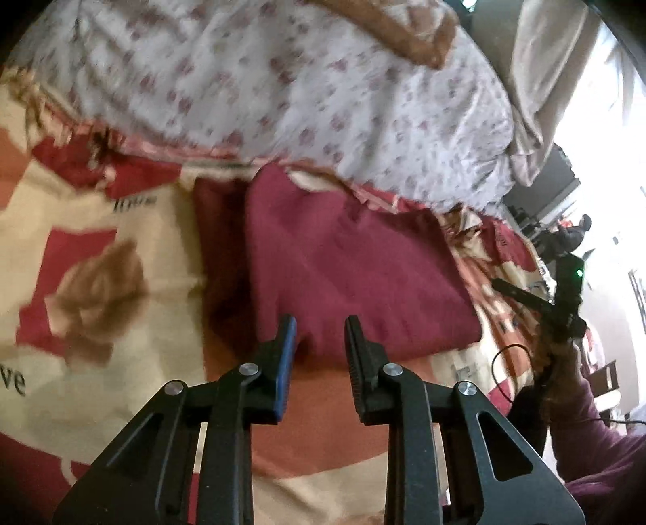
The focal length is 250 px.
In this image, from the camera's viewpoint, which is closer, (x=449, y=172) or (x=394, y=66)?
(x=394, y=66)

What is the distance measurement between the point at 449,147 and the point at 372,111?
293mm

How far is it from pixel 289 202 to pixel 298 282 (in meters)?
0.12

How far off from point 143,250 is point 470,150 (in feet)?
2.64

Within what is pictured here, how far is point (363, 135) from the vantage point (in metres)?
0.40

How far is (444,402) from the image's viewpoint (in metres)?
0.07

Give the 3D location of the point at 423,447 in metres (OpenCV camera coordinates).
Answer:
(0.026, 0.046, 0.046)

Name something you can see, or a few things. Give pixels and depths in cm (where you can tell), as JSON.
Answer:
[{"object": "brown-trimmed pillow", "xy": [403, 32]}, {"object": "dark red garment", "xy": [347, 266], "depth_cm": 28.2}, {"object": "white floral duvet", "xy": [306, 93], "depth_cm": 31.9}]

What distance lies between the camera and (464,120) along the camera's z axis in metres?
0.50

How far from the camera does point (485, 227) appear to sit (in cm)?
62.1

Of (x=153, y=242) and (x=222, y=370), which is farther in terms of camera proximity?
(x=153, y=242)

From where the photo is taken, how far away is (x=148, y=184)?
23.5cm

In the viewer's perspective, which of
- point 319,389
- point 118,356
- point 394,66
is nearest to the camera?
point 118,356

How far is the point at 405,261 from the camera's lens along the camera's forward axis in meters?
0.35

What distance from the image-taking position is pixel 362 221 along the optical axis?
14.95 inches

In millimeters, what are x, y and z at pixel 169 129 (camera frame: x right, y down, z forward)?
(-203, -184, 255)

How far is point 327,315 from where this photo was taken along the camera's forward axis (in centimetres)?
21.4

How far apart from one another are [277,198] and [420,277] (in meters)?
0.23
